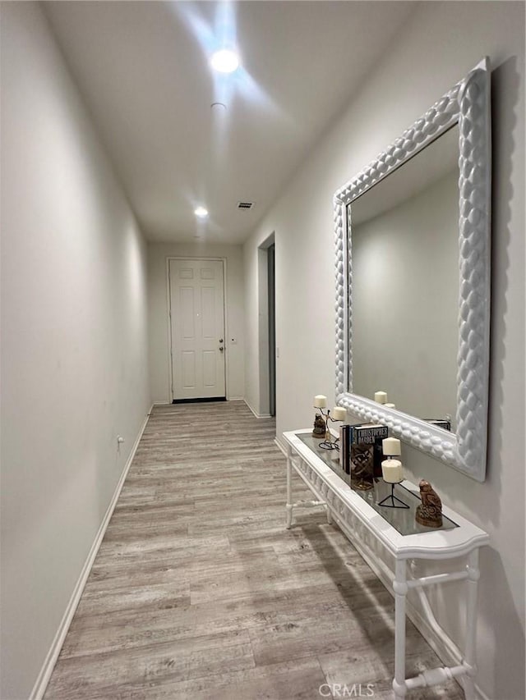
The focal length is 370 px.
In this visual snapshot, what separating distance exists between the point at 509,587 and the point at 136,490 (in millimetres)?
2582

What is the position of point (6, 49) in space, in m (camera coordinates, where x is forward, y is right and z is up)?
(1.19, -0.83, 0.97)

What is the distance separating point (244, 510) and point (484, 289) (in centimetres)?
213

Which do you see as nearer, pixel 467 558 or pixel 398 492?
pixel 467 558

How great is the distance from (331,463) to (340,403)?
0.42m

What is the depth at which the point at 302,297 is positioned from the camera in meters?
3.07

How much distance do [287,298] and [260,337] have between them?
1636 millimetres

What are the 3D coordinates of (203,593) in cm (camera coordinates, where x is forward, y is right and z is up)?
(182, -29, -120)

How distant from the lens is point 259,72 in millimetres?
1870

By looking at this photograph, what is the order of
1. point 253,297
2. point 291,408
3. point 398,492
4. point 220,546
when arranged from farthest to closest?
point 253,297
point 291,408
point 220,546
point 398,492

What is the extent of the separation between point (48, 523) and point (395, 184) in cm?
208

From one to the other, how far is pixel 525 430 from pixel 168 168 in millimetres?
3034

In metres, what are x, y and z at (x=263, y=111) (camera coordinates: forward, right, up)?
(2.22, 0.00, 1.44)

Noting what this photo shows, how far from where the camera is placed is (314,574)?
1938mm

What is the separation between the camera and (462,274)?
49.9 inches

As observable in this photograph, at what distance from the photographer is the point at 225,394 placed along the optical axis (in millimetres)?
6359

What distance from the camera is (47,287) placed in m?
1.51

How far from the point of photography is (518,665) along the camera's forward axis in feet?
3.67

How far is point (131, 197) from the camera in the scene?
3750 millimetres

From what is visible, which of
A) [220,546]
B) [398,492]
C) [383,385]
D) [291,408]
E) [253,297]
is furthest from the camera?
[253,297]

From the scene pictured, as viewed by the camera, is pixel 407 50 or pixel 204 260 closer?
pixel 407 50

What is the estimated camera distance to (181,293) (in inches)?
239

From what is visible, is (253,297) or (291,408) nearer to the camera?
(291,408)
